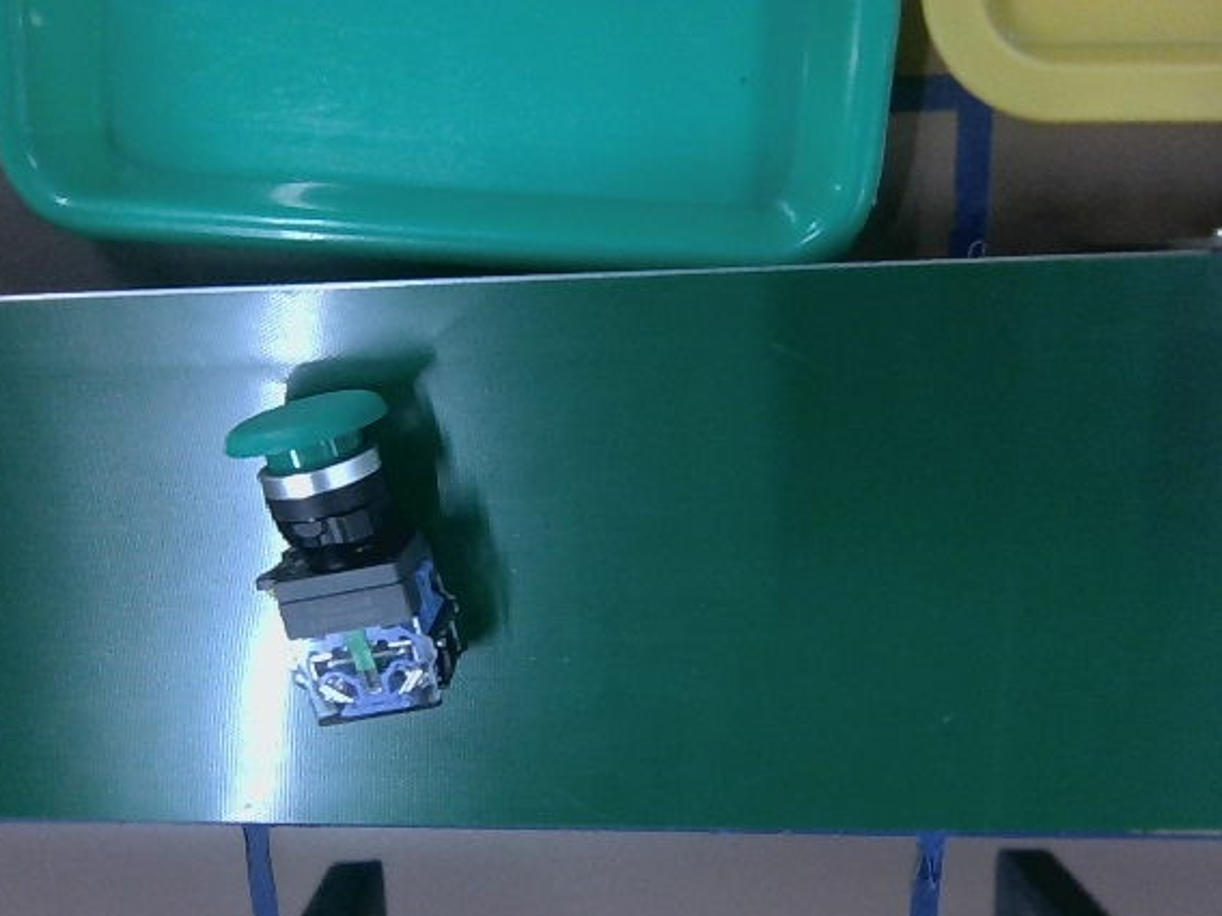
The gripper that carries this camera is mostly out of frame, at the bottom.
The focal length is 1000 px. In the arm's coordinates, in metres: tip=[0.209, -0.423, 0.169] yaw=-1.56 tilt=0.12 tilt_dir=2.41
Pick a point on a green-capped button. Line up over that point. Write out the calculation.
Green-capped button: at (311, 432)
Going straight down, the gripper lands at: (689, 658)
Gap right in the picture ≈ -0.084 m
Gap up in the picture ≈ 0.064 m
Picture right, in the arm's axes = (cos(yaw), sin(yaw)) = (cos(-1.56), sin(-1.56)) = (0.011, -1.000)
Picture up, in the arm's axes = (-sin(yaw), cos(yaw)) = (1.000, 0.011)
Move = gap right × picture right + gap up × picture up = -0.084 × (0.011, -1.000) + 0.064 × (1.000, 0.011) = (0.063, 0.085) m
New position = tip + move = (0.209, -0.423) + (0.063, 0.085) = (0.272, -0.338) m
Distance to move = √(0.063² + 0.085²) = 0.106 m
Lined up to begin with (within 0.02 m)? 0.106 ≥ 0.02, so no
